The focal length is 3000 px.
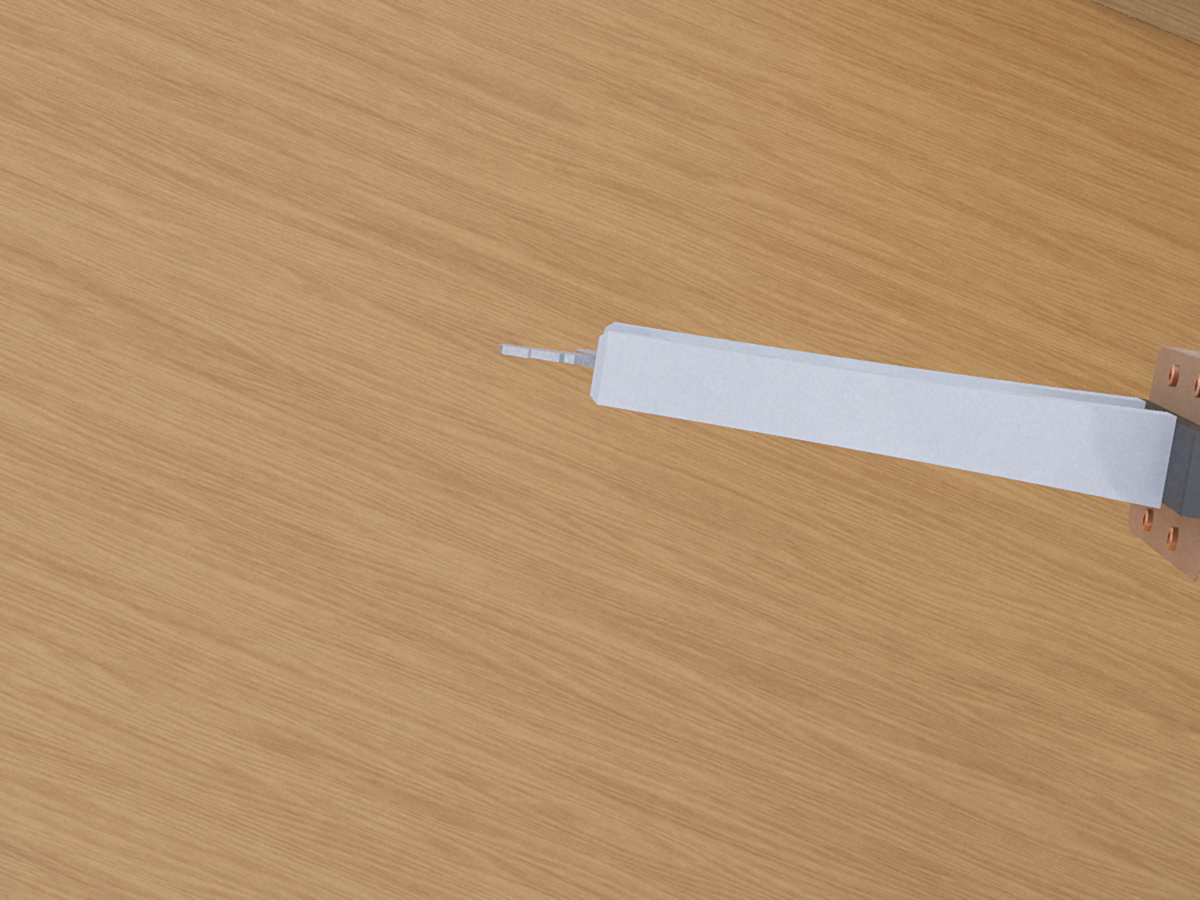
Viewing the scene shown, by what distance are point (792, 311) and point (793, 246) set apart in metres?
0.071

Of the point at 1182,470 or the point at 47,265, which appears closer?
the point at 1182,470

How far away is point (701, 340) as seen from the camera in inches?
25.61

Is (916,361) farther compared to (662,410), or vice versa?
(916,361)

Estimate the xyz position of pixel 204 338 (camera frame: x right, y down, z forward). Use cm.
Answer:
(-27.7, -7.8, 209.7)

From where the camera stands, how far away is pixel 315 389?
2094mm

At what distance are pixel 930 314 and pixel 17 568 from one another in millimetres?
761

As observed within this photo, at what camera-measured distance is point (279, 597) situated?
1.967 metres

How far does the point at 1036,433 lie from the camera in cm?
60.9

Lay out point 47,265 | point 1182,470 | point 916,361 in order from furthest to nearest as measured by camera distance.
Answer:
point 916,361 > point 47,265 > point 1182,470

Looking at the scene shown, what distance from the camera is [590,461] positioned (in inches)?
83.45

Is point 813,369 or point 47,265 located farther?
point 47,265

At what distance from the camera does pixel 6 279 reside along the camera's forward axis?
208.3 centimetres

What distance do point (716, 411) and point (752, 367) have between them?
0.46 inches

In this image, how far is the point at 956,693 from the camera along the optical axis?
2.071m

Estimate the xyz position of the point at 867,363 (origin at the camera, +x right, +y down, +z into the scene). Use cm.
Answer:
(5.8, -1.9, 65.0)

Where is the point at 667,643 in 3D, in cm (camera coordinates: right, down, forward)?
(4.6, 13.1, 203.1)

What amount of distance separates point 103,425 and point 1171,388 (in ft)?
4.733

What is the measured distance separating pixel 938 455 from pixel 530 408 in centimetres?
153.1

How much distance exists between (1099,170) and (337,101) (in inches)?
25.39

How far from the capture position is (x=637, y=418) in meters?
2.159

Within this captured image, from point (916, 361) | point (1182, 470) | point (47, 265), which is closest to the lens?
point (1182, 470)

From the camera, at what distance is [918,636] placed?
2096 mm
